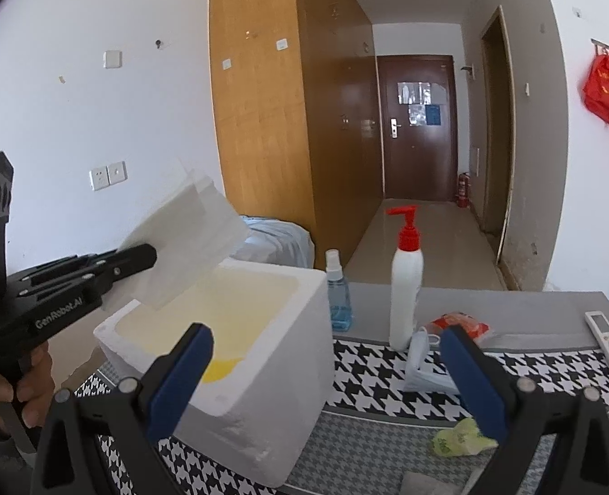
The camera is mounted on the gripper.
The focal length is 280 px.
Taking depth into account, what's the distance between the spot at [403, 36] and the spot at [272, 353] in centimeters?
400.8 cm
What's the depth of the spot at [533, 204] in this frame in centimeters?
115.3 cm
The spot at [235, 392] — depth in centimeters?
14.4 cm
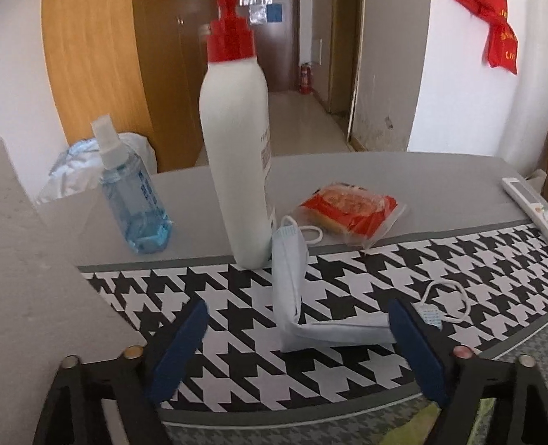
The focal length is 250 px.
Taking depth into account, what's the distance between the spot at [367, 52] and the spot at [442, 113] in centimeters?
74.2 cm
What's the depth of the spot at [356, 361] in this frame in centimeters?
13.7 cm
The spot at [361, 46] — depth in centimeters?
139.6 cm
